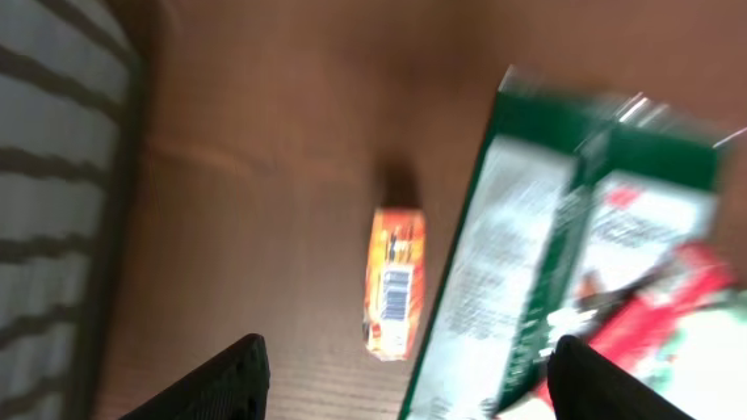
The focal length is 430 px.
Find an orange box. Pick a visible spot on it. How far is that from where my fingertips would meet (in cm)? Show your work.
Where the fingertips would meet: pixel (399, 358), depth ≈ 9.5 cm
Orange box: pixel (394, 297), depth ≈ 21.1 cm
Ahead = object depth − fingertip depth = 21.1 − 9.5 = 11.6 cm
Right of the fingertips ≈ -0.4 cm
Down from the fingertips ≈ 1.0 cm
Total distance = √(ahead² + right² + down²) = √(11.6² + (-0.4)² + 1.0²) = 11.6 cm
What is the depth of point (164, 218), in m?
0.264
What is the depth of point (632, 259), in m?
0.239
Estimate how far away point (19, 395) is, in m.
0.193
